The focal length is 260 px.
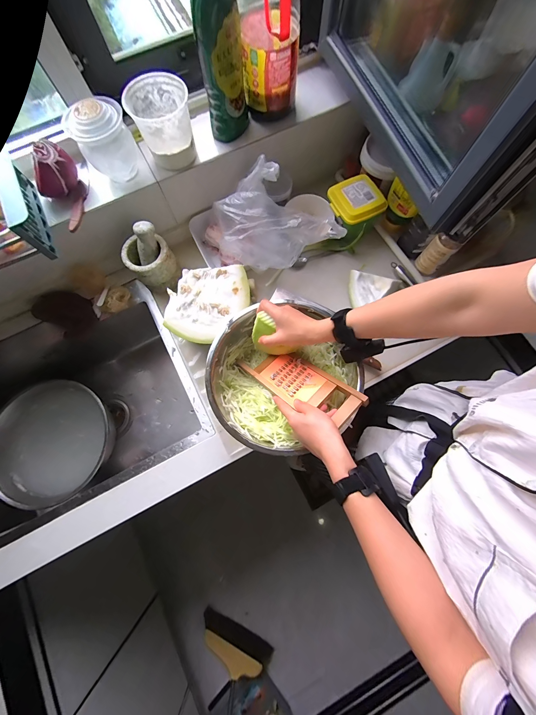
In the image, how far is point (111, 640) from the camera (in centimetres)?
84.8

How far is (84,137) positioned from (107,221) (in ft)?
0.62

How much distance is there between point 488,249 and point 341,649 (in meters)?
1.76

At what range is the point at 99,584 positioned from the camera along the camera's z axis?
2.863 feet

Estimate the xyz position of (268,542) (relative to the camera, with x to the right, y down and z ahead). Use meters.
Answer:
(0.004, 0.949, 1.354)

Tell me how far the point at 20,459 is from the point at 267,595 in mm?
1206

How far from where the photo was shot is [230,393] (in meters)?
0.55

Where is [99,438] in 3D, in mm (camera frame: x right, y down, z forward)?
(-468, 224, 733)

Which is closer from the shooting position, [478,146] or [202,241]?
[478,146]

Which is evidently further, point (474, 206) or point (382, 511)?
point (474, 206)

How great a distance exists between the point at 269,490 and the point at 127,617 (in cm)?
74.2

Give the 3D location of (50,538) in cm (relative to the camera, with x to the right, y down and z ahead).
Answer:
(-44.5, 37.0, 54.0)

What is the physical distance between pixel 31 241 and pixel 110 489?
0.50 m

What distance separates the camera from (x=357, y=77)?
1.700 ft

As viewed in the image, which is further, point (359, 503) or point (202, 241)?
point (202, 241)

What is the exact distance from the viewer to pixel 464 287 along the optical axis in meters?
0.28

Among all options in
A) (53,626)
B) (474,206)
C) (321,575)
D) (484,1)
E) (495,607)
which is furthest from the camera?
(321,575)

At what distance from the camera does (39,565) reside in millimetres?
540

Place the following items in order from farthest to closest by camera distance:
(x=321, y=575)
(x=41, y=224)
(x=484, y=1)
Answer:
(x=321, y=575)
(x=484, y=1)
(x=41, y=224)

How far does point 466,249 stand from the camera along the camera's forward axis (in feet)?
2.26

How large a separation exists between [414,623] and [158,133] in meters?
0.78

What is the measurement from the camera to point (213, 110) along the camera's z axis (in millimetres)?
537

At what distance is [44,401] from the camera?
0.72 m
